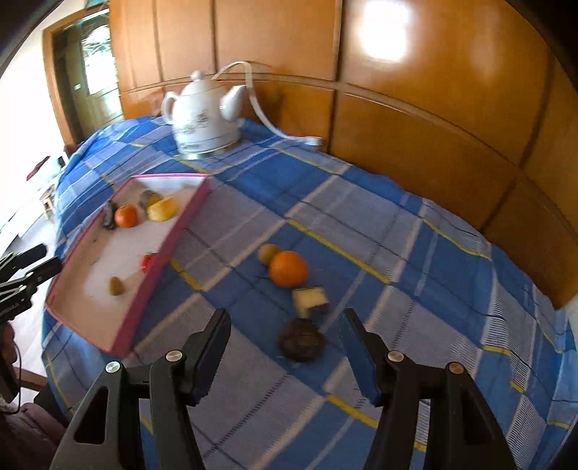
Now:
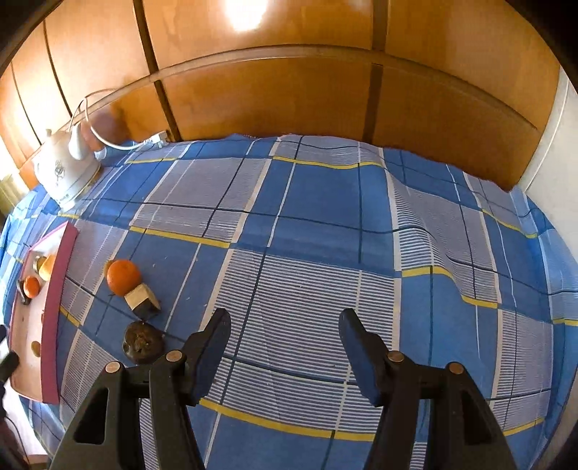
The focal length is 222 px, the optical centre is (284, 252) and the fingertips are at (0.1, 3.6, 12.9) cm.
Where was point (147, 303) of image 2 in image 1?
[322, 307]
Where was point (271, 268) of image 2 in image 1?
[417, 314]
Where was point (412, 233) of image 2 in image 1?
[499, 321]
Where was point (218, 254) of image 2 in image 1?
[377, 285]
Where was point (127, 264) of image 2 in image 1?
[302, 260]
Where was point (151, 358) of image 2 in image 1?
[310, 358]
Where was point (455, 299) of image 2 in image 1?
[507, 376]
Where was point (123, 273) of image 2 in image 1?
[298, 267]
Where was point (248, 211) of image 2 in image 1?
[405, 259]
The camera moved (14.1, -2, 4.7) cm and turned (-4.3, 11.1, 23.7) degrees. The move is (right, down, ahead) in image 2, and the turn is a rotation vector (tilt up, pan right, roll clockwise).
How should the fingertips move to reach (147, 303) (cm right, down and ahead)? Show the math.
Same point in image 1: (322, 307)
Lens distortion: too large to triangulate
Depth by eye ≈ 17.6 cm
Right of the camera ≈ -12.8 cm
Down from the camera ≈ 4.7 cm
Offset = (right, down, depth) - fingertips = (-12.8, 4.7, 17.6) - (0.1, 3.6, 12.9) = (-12.9, 1.1, 4.7) cm
Between the fingers? no
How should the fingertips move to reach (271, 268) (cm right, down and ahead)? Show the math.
Same point in image 1: (417, 314)
Lens distortion: too large to triangulate
Depth by eye ≈ 21.6 cm
Right of the camera = (x - centre x) * depth / focal length = (271 - 284) * 21.6 / 222 = -1.3 cm
Down from the camera = (y - centre y) * depth / focal length = (268 - 252) * 21.6 / 222 = 1.6 cm
Offset = (right, down, depth) - fingertips = (-1.3, 1.6, 21.6) - (0.1, 3.6, 12.9) = (-1.4, -2.0, 8.7) cm
Between the fingers? no
